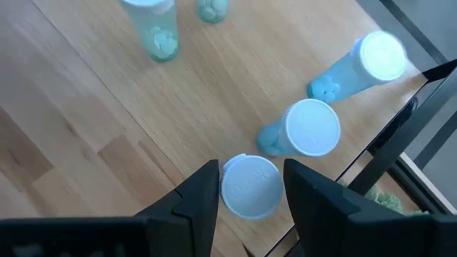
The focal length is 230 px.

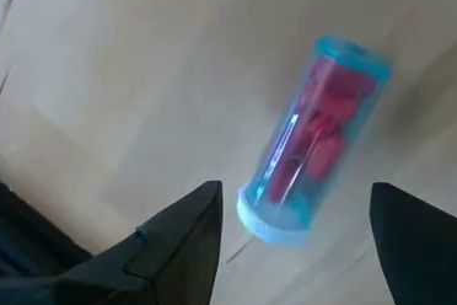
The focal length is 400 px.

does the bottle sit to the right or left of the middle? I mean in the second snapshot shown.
Right.
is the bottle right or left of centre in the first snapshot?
Right.
